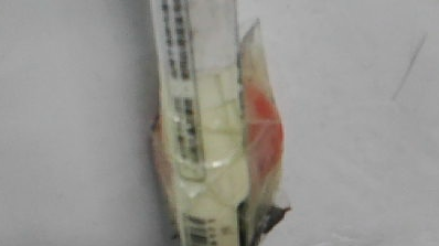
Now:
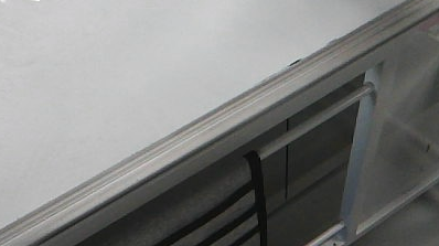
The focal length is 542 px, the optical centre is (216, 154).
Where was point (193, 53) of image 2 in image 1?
out of view
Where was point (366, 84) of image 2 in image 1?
out of view
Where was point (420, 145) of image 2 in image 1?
out of view
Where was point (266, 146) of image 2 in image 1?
out of view
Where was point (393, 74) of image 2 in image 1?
out of view
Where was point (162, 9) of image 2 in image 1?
out of view
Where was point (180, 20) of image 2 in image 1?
out of view
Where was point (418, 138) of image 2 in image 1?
out of view
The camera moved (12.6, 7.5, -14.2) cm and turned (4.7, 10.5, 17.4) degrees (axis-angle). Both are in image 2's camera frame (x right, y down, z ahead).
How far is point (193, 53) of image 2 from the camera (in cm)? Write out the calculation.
In image 1: out of view, so can't triangulate
Estimated depth: about 33.9 cm
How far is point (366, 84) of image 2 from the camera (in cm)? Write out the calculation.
In image 1: out of view, so can't triangulate
Estimated depth: about 51.3 cm
